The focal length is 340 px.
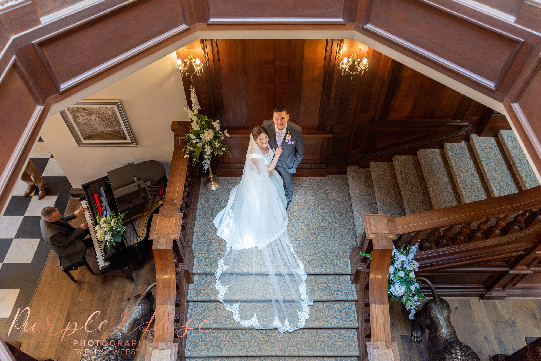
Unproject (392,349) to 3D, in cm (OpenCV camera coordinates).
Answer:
(144, 199, 399)

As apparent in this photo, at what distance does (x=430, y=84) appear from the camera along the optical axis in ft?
15.9

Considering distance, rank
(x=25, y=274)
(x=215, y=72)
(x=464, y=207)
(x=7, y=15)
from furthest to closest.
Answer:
(x=25, y=274) → (x=215, y=72) → (x=464, y=207) → (x=7, y=15)

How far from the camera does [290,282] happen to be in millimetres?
4574

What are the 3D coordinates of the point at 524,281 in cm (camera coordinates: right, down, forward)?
(397, 158, 529)

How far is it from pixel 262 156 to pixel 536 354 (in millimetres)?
3906

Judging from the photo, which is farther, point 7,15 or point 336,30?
point 336,30

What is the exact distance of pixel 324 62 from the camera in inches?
179

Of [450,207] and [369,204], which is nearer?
[450,207]

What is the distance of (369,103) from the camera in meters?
5.00

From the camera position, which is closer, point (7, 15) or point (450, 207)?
point (7, 15)

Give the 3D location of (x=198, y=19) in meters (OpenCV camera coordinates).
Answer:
(-0.71, -1.59, 3.35)

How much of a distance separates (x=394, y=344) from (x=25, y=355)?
150 inches

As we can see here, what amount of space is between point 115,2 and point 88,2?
0.20m

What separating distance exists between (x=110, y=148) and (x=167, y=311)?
2962 millimetres

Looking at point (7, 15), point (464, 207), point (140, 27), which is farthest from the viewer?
point (464, 207)

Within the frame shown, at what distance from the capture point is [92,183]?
18.4ft

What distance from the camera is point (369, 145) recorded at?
18.3 feet

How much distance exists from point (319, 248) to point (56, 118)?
4434 millimetres

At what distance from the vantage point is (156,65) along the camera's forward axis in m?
4.62

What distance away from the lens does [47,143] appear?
549cm

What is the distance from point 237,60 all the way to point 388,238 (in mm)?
2944

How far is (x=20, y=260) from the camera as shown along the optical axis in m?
5.88
